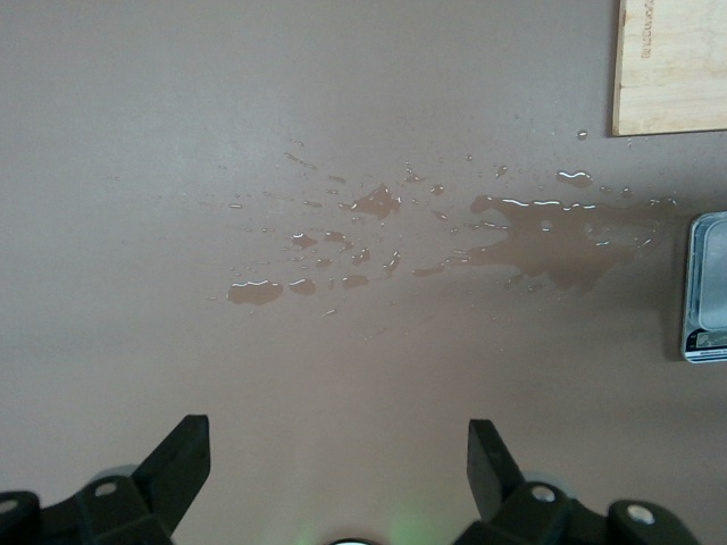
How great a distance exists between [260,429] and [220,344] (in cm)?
14.0

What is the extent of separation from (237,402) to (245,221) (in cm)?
25.9

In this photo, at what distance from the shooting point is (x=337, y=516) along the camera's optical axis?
672 millimetres

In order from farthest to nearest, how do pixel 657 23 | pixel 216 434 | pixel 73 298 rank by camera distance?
pixel 216 434 → pixel 73 298 → pixel 657 23

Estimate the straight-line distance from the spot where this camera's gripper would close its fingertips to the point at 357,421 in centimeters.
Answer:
49.3

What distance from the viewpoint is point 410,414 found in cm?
63.3

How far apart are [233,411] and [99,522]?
0.572 meters

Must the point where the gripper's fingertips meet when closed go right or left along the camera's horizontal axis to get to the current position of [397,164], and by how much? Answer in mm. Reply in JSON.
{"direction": "right", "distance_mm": 48}

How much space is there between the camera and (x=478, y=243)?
57.4cm

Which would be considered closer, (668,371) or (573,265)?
(573,265)

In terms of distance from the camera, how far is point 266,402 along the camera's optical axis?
2.058 feet

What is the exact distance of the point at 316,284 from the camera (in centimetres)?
58.6

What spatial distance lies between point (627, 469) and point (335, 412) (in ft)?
1.467

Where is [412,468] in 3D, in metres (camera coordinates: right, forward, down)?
(0.068, 0.654, 0.285)

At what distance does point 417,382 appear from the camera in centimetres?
62.1

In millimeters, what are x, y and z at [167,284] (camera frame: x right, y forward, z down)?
(-266, 585, 9)

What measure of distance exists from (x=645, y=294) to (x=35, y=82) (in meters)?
0.819

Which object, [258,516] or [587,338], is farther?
[258,516]

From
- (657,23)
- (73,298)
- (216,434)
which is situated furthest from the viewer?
(216,434)

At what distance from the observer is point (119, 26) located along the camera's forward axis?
20.12 inches

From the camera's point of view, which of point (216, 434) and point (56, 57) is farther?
point (216, 434)

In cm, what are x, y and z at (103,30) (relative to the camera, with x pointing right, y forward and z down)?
(-30.8, 51.1, -29.0)

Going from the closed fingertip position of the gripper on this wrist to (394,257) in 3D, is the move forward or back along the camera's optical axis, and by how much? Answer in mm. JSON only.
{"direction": "forward", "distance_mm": 413}

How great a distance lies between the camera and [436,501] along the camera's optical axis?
66.7 centimetres

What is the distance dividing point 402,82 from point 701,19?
0.344 m

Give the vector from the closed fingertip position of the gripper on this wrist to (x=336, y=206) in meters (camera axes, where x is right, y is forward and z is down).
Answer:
(-0.028, 0.397, -0.153)

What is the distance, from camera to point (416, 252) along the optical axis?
0.576m
